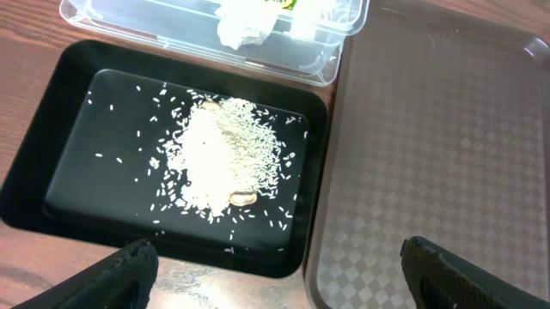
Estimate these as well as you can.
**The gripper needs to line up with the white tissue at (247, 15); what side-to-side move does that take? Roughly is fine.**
3 cm to the left.

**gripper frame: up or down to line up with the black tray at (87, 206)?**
Down.

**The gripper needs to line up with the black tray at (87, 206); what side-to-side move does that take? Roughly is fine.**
19 cm to the left.

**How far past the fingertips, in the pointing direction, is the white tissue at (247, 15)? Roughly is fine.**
21 cm.

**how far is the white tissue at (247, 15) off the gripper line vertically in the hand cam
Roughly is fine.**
7 cm up.

